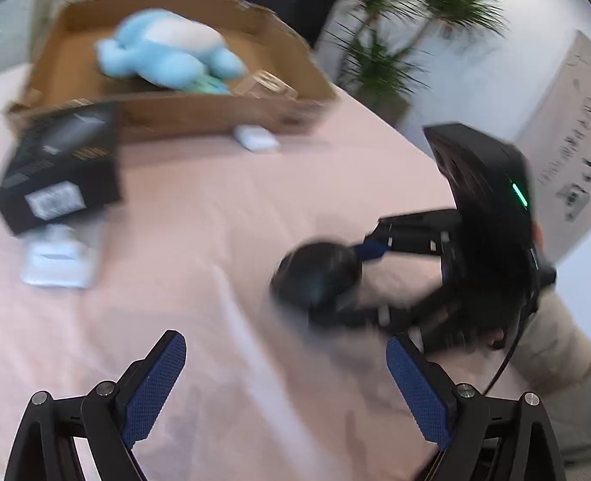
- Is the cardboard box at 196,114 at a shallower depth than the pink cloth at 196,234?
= No
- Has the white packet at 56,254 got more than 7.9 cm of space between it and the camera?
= Yes
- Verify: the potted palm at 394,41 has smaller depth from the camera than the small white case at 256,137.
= No
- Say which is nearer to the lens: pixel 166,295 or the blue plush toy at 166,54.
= pixel 166,295
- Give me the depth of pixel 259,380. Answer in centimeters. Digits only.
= 15.8
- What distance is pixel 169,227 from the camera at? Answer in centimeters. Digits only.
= 20.5
